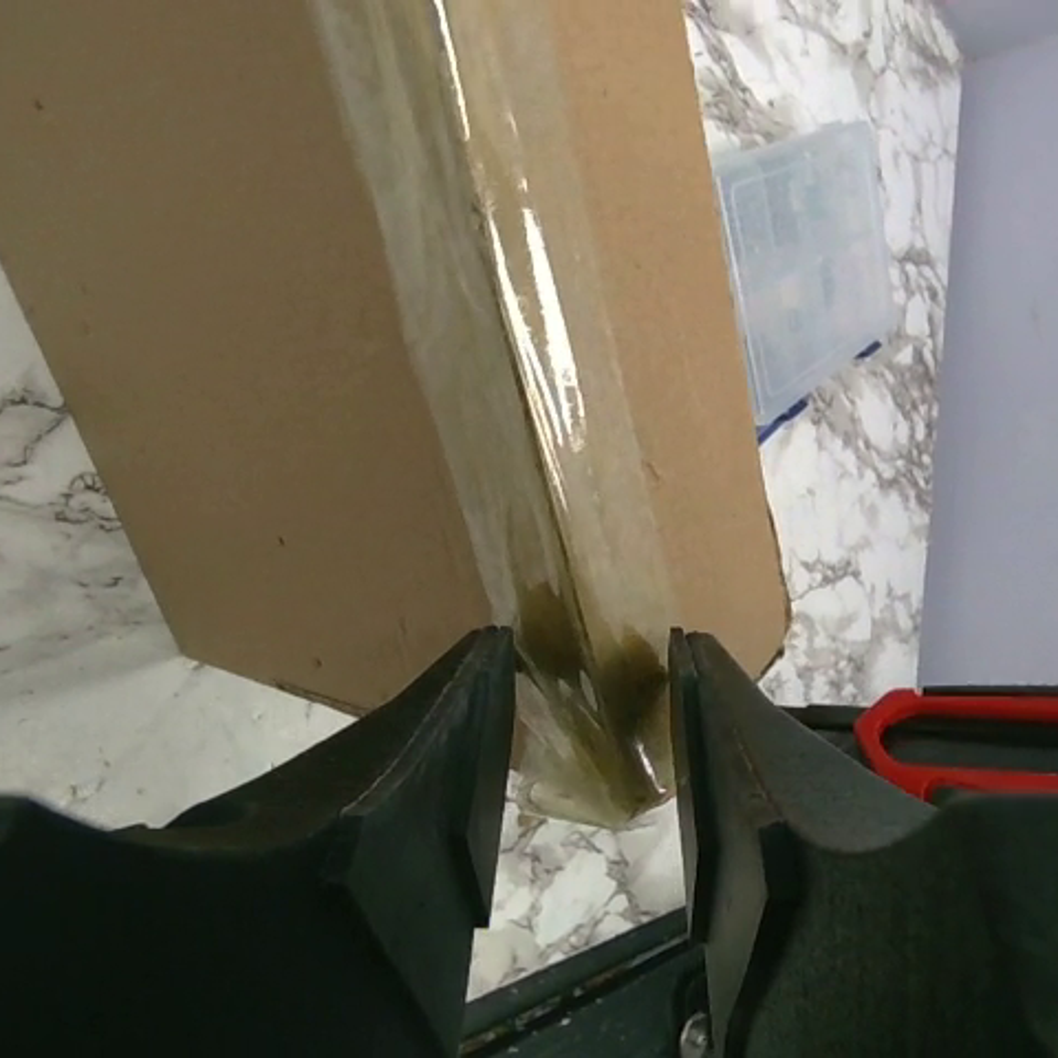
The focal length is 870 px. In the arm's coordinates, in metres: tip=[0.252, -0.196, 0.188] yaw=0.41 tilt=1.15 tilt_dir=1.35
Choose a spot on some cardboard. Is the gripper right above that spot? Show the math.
Cardboard: at (155, 159)
Where the gripper would land: (388, 621)
Error right in the image ≈ -0.036 m
Error up in the image ≈ 0.090 m
Image right, in the arm's axes = (cos(yaw), sin(yaw)) = (cos(0.41), sin(0.41)) = (0.917, 0.399)
Image up, in the arm's axes = (-sin(yaw), cos(yaw)) = (-0.399, 0.917)
Move = error right × image right + error up × image up = -0.036 × (0.917, 0.399) + 0.090 × (-0.399, 0.917) = (-0.069, 0.068) m
Target = tip + move = (0.252, -0.196) + (-0.069, 0.068) = (0.183, -0.128) m
Length of the move = √((-0.069)² + 0.068²) = 0.097 m
Lined up (within 0.02 m)? 0.097 ≥ 0.02, so no
